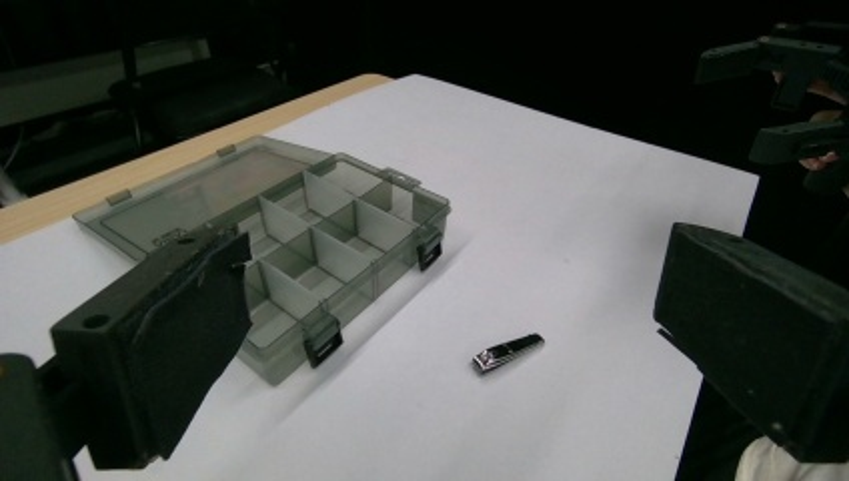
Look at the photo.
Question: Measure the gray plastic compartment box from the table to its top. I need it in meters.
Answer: 0.043 metres.

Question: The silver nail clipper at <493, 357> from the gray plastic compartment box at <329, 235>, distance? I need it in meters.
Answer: 0.147 metres.

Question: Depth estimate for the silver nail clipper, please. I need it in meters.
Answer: 0.287 metres.

